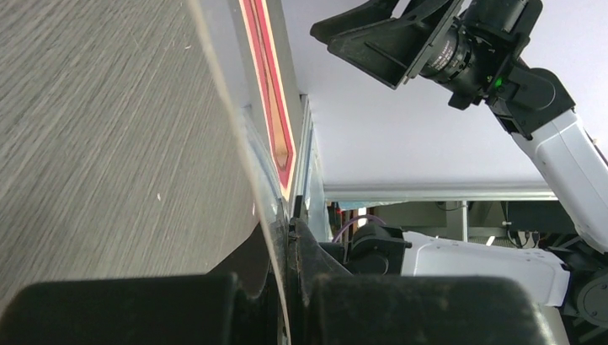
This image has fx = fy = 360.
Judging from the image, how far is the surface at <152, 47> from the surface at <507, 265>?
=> 46.5cm
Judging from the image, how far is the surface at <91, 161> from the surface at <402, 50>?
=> 30.5cm
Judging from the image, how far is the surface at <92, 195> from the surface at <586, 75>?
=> 74.2cm
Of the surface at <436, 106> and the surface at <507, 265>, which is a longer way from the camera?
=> The surface at <436, 106>
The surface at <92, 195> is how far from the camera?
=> 14.0cm
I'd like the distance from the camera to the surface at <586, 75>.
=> 60.8cm
